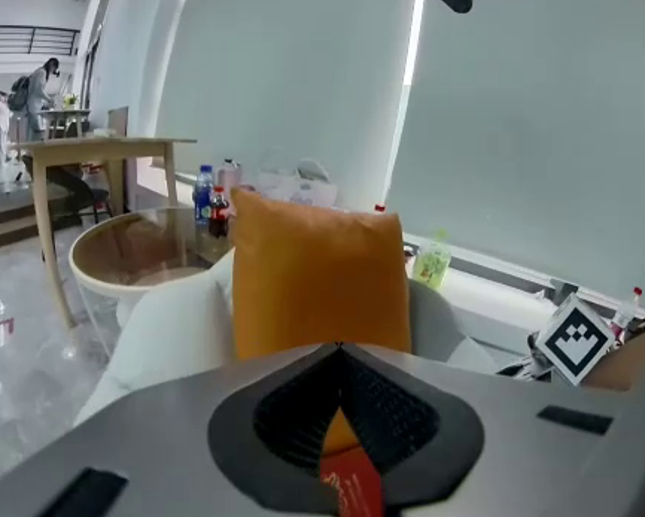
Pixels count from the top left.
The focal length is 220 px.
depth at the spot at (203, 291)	39 cm
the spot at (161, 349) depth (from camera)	31 cm
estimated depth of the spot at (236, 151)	112 cm
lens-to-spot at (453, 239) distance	76 cm
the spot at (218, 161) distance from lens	120 cm
